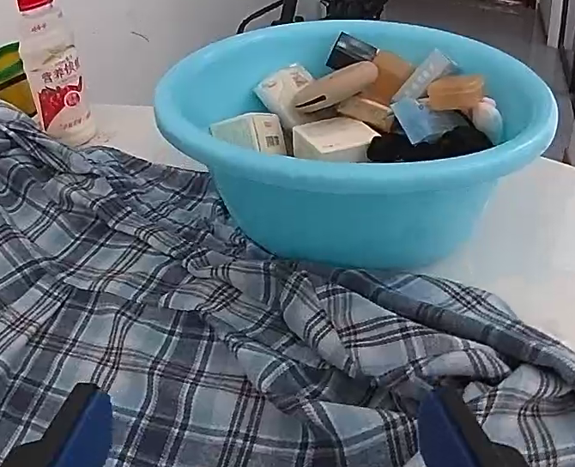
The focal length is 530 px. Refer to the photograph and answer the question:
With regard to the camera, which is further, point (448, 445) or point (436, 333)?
point (436, 333)

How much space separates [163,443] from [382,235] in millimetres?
188

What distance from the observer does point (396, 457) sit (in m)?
0.263

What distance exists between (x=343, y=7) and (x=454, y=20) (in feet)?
6.010

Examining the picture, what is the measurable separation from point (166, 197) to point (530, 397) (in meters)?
0.358

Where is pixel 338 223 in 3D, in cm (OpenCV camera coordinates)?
(3.2, -0.6, 33.0)

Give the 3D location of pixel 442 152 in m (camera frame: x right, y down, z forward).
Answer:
(0.122, -0.064, 0.401)

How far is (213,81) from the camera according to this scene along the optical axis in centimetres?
45.7

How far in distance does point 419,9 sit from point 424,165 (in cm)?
365.2

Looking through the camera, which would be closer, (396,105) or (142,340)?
(142,340)

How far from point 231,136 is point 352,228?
158 mm

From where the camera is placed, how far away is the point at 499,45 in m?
2.864

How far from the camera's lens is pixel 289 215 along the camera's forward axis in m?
0.341

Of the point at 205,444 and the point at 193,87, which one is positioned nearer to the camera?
the point at 205,444

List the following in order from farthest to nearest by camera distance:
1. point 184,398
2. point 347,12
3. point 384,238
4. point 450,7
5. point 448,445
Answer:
point 450,7, point 347,12, point 384,238, point 184,398, point 448,445

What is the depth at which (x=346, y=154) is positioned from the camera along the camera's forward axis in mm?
419

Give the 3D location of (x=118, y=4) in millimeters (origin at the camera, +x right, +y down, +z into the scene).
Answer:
(-434, -605, 1243)

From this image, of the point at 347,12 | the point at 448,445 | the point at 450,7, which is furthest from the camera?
the point at 450,7

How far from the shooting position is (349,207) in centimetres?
31.6

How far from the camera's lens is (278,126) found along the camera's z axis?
468 millimetres

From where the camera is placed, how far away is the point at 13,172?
459 millimetres

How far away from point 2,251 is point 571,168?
0.550 m

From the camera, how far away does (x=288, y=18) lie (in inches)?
55.74
